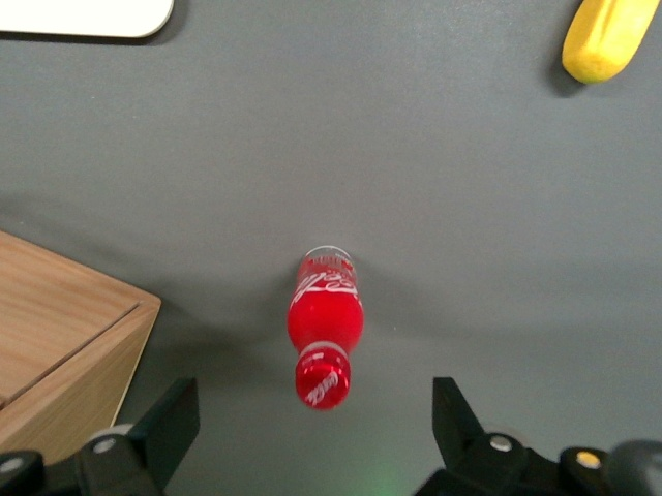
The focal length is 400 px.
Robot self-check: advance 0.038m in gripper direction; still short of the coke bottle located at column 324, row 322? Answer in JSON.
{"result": true}

